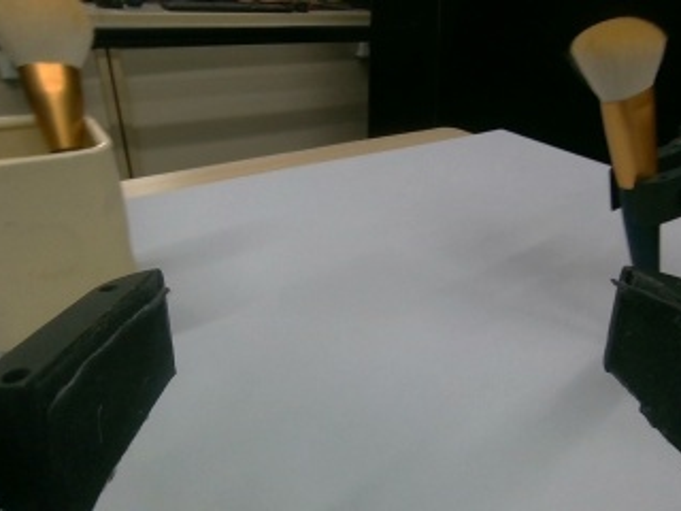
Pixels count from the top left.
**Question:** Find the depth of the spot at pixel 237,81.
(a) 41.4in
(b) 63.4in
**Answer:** (b)

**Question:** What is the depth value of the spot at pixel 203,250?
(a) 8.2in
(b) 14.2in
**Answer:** (b)

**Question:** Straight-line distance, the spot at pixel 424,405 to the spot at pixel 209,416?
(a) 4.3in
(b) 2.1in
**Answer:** (a)

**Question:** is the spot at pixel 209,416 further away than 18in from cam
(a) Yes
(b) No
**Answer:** (b)

